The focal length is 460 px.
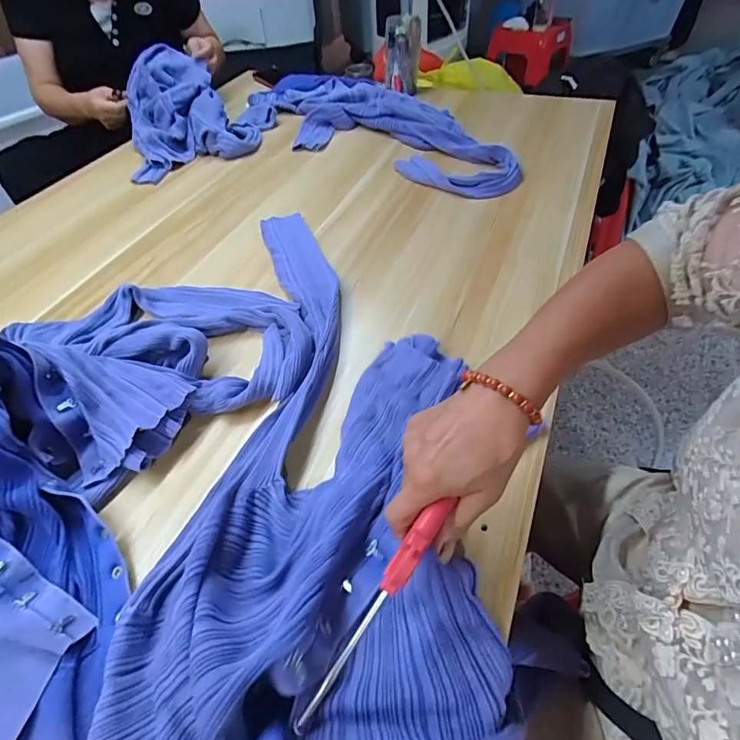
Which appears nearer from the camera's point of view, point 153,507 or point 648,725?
point 648,725

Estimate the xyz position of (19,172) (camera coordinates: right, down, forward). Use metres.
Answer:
(-0.835, -0.471, 1.097)

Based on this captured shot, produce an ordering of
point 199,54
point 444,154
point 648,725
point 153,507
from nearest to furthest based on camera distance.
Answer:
point 648,725 → point 153,507 → point 444,154 → point 199,54

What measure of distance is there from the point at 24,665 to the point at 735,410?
1.719 feet

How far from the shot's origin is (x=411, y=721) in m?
0.320

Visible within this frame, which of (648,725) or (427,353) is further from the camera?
(427,353)

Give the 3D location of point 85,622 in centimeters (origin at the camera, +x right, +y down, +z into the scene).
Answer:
(-23.4, 20.7, 37.8)

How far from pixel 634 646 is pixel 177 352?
1.780 feet

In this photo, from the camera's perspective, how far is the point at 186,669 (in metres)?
0.319

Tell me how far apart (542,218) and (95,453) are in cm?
73.9

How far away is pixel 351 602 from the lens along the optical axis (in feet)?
1.174

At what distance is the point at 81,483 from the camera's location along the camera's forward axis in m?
0.456

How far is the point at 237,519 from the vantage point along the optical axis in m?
0.411

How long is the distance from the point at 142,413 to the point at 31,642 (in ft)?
0.670

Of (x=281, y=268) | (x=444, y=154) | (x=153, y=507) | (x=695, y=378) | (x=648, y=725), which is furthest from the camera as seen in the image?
(x=695, y=378)

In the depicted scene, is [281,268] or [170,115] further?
[170,115]

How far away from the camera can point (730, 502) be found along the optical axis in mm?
277

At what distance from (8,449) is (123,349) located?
153 mm

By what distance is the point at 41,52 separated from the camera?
3.447 feet

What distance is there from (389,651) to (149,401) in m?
0.331

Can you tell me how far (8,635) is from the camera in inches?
13.89

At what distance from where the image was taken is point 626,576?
0.427 meters

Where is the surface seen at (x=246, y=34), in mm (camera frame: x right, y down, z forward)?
(-531, -1447, 1984)
